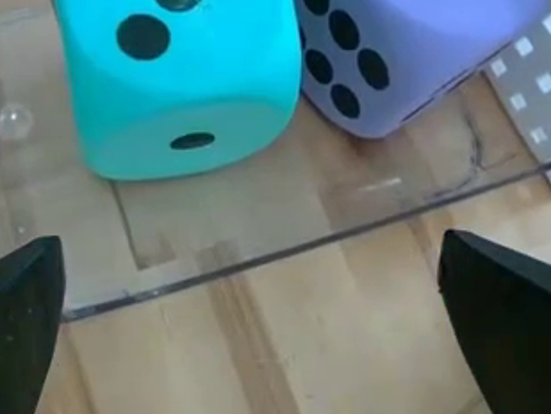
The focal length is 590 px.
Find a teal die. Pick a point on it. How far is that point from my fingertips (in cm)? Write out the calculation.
Where the fingertips would meet: at (269, 268), depth ≈ 10.9 cm
Teal die: at (175, 16), depth ≈ 19.1 cm
Forward = object depth − fingertip depth = 19.1 − 10.9 = 8.2 cm
Right of the fingertips ≈ -2.3 cm
Down from the fingertips ≈ -6.8 cm
Straight-line distance = √(forward² + right² + down²) = √(8.2² + (-2.3)² + (-6.8)²) = 10.9 cm
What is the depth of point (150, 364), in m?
0.23
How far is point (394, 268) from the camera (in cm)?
26.2
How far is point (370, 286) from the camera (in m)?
0.26
